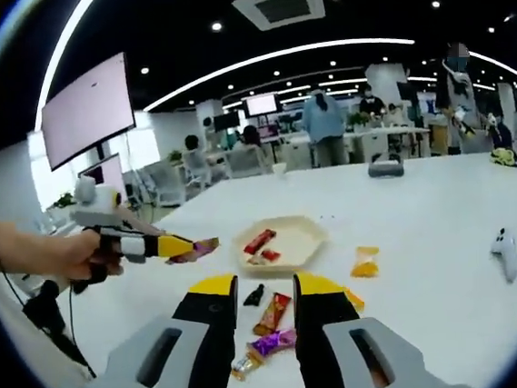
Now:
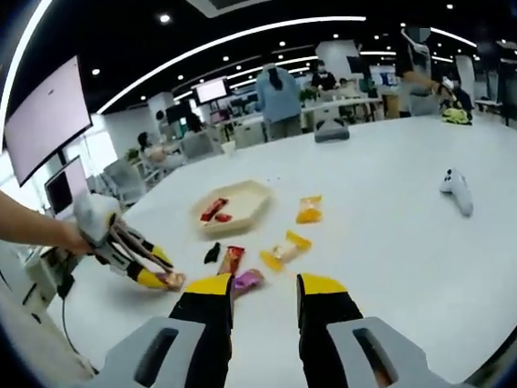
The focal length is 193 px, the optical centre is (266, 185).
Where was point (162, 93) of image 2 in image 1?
[211, 100]
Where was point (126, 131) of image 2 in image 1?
[172, 132]
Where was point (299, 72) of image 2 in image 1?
[347, 93]
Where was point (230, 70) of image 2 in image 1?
[280, 85]
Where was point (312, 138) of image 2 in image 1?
[364, 171]
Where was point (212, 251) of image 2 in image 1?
[255, 293]
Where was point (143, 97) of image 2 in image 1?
[191, 102]
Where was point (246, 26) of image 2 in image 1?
[298, 43]
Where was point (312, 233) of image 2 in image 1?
[366, 289]
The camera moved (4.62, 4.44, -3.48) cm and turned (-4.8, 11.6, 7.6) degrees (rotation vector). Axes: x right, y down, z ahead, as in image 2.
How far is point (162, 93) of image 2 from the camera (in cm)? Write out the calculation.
Match in image 1: (211, 100)
Lens distortion: too large to triangulate
Depth ~ 436.0 cm
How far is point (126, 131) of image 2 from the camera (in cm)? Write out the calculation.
Match in image 1: (172, 132)
Lens distortion: too large to triangulate
Depth ~ 408.9 cm
